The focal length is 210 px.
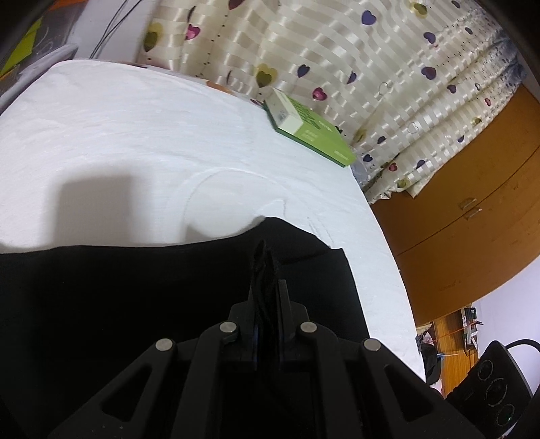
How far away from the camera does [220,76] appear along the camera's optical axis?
37.7 centimetres

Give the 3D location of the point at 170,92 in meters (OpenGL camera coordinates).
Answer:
(-0.146, 0.215, -0.238)

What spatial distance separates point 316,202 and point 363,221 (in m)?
0.153

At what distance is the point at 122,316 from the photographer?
9.4 cm

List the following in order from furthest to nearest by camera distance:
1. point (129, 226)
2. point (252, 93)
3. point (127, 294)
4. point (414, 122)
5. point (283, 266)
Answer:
point (414, 122)
point (252, 93)
point (283, 266)
point (129, 226)
point (127, 294)

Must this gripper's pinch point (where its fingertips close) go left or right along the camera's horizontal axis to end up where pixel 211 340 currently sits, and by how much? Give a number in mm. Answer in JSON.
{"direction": "left", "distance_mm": 20}

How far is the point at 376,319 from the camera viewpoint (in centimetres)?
25.8

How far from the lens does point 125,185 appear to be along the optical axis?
0.140 metres

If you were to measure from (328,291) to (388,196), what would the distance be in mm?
945

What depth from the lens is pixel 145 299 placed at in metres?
0.108

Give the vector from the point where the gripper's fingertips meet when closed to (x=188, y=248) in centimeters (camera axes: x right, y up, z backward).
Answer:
(-5.7, 2.4, -1.4)

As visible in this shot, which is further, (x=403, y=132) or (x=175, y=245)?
(x=403, y=132)

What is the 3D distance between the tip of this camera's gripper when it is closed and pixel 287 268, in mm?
59

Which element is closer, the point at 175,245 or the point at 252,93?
the point at 175,245

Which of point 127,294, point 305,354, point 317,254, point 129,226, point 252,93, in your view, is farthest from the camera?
point 252,93

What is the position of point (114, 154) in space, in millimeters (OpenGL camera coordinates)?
(-140, 73, -143)

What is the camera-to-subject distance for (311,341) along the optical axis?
0.226 ft

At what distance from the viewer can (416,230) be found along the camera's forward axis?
2.755 feet

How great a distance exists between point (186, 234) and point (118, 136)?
0.429 ft

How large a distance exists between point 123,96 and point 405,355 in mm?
605

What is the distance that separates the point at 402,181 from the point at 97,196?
3.519ft

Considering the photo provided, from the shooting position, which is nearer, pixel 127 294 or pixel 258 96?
pixel 127 294

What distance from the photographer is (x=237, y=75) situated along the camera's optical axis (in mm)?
415

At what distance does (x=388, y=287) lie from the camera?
329mm

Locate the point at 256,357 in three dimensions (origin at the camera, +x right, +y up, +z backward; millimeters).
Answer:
(-4, -44, -64)

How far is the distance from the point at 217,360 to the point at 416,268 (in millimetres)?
1086

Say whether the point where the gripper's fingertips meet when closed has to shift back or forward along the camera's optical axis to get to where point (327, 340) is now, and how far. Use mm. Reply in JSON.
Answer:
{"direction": "back", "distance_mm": 63}
